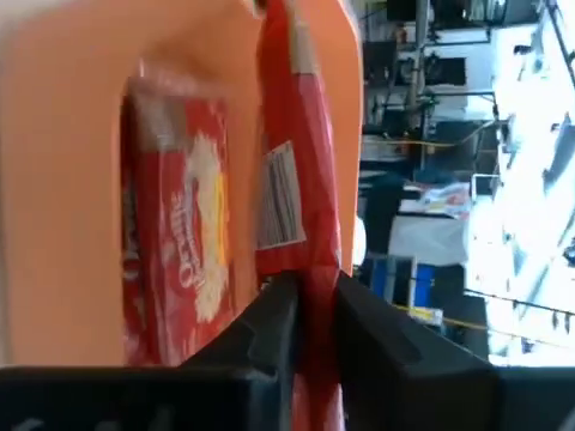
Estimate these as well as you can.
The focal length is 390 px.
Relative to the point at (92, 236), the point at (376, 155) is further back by 406 centimetres.
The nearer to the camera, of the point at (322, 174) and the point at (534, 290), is the point at (322, 174).
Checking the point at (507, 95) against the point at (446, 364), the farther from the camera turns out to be the point at (507, 95).
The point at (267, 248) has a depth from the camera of 11 centimetres.
